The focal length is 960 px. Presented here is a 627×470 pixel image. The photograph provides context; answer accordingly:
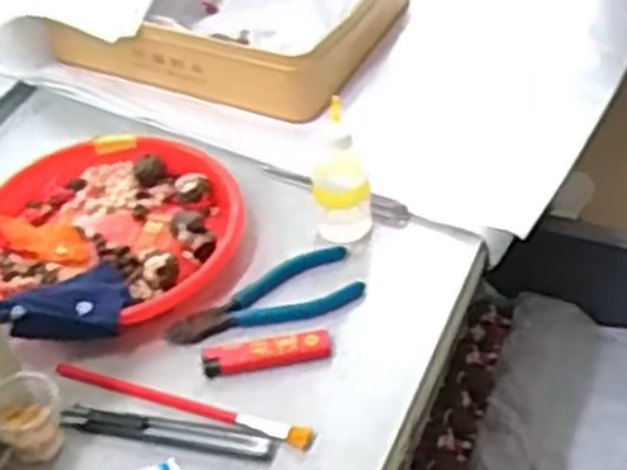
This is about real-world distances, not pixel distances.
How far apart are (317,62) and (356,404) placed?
0.287 meters

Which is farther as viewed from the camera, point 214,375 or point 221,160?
point 221,160

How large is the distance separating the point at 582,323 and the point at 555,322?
0.025 meters

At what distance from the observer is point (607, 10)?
85.4cm

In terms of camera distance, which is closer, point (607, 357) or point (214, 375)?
point (214, 375)

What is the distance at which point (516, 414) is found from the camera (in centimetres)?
78.8

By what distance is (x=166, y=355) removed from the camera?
587 mm

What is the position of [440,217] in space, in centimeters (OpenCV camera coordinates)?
(8.7, -1.2, 65.7)

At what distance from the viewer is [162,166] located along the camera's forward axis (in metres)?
0.695

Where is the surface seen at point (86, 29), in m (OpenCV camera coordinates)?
(-0.172, -0.156, 0.752)

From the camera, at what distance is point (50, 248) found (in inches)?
25.73

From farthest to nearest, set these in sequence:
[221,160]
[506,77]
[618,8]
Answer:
[618,8] > [506,77] > [221,160]

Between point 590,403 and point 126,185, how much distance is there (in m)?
0.424

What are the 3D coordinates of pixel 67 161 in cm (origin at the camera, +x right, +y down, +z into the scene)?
(-17.5, -5.2, 70.4)

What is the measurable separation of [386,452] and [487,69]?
0.384 metres

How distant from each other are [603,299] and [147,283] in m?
0.437

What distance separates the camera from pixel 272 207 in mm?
680

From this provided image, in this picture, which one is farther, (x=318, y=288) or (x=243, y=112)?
(x=243, y=112)

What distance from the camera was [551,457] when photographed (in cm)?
76.7

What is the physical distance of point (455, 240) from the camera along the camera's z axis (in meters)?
0.648

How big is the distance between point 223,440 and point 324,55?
1.061 ft

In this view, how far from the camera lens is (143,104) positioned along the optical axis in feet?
2.513

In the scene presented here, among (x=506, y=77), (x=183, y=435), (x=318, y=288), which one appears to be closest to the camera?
(x=183, y=435)
